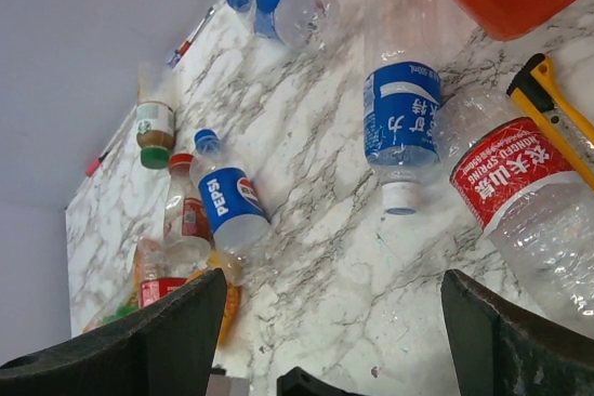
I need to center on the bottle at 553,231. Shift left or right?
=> right
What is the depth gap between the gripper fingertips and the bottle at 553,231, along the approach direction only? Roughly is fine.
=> 8 centimeters.
